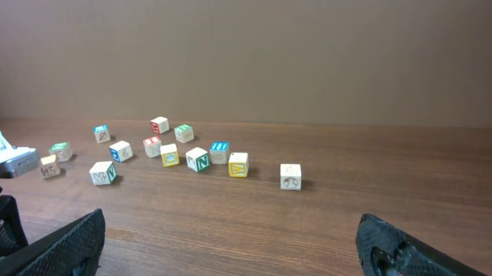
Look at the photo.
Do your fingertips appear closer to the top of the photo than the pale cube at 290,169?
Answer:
No.
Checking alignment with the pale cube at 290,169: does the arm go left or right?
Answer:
Right.
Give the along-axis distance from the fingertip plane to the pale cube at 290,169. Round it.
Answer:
10 inches.
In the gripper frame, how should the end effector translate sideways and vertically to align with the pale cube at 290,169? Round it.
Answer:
Right 3 inches, down 6 inches.
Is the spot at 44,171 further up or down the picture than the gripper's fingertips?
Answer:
Up.
